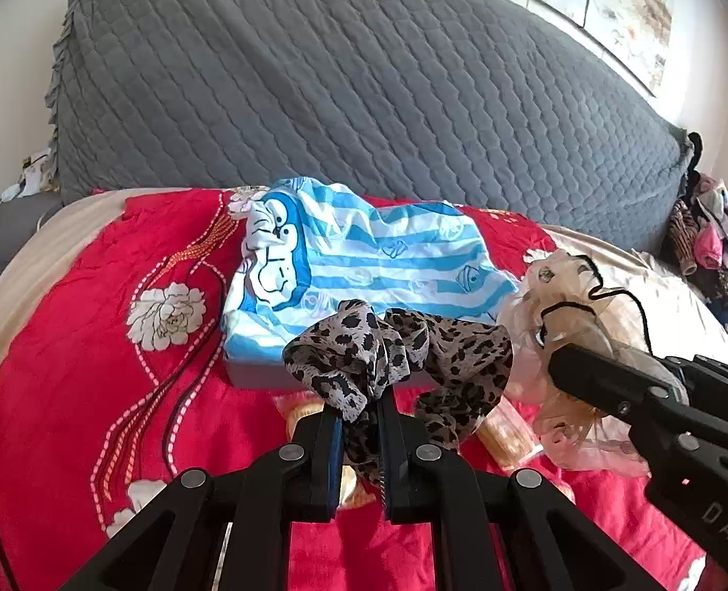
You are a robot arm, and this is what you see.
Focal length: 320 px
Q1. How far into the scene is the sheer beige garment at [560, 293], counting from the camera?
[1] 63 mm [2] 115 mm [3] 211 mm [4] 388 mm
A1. [2]

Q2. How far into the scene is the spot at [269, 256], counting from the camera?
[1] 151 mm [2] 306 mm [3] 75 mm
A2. [2]

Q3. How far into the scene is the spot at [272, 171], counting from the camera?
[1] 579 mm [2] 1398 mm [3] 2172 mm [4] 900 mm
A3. [1]

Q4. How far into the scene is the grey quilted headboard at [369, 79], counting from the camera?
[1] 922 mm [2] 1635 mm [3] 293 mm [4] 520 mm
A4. [4]

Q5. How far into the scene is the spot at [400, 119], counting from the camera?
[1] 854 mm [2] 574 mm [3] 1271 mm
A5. [2]

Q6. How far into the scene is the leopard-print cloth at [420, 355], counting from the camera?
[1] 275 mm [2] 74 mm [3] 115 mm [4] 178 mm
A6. [3]

